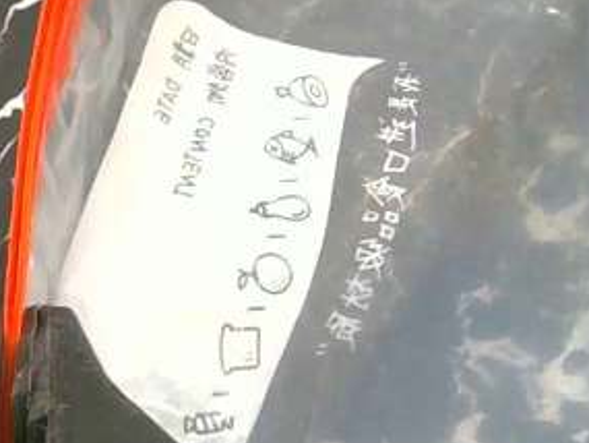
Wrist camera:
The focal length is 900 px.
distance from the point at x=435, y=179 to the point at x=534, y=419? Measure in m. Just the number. 0.084
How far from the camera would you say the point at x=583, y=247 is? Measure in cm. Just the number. 31.6
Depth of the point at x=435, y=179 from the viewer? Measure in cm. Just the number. 32.8
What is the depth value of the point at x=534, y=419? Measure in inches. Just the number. 11.8
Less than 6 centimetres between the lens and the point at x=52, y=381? No.
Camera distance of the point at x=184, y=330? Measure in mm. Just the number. 313
